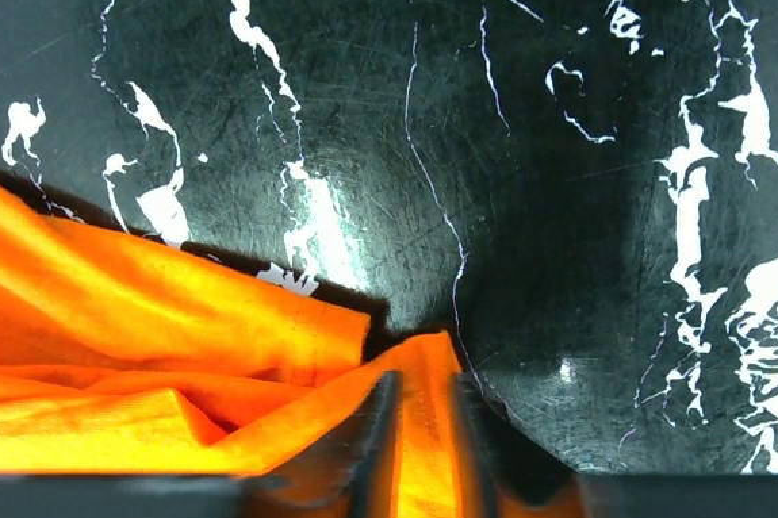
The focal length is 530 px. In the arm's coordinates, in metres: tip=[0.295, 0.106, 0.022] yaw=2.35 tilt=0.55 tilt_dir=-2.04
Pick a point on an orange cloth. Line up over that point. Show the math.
Orange cloth: at (134, 348)
Spot straight below the gripper: (425, 383)
Error right in the image ≈ -0.093 m
Error up in the image ≈ 0.004 m
Image right, in the arm's axes = (cos(yaw), sin(yaw)) = (cos(2.35), sin(2.35)) = (-0.703, 0.711)
Image up, in the arm's axes = (-sin(yaw), cos(yaw)) = (-0.711, -0.703)
Move = error right * image right + error up * image up = -0.093 * (-0.703, 0.711) + 0.004 * (-0.711, -0.703) = (0.063, -0.069) m
Target = tip + move = (0.295, 0.106) + (0.063, -0.069) = (0.358, 0.037) m
Distance to move = sqrt(0.063^2 + (-0.069)^2) = 0.093 m
Lined up to begin with (within 0.02 m)? 0.093 >= 0.02, so no
